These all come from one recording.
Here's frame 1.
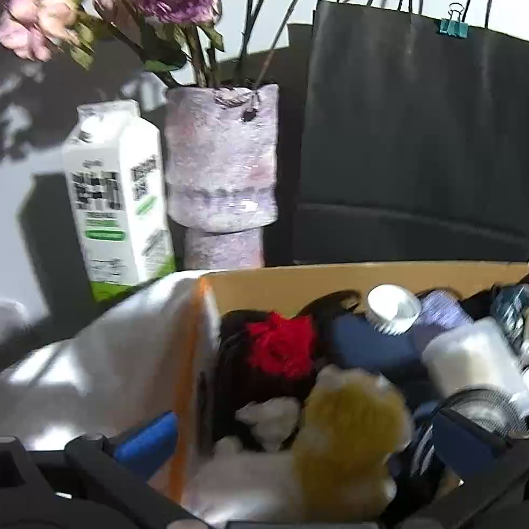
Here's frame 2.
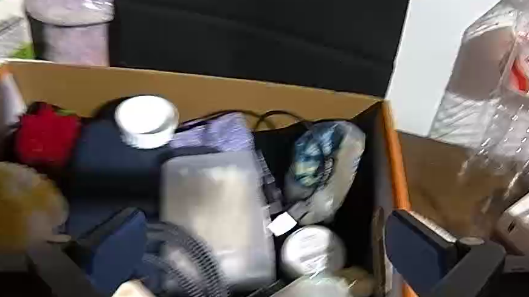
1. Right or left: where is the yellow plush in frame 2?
left
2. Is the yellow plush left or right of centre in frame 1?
right
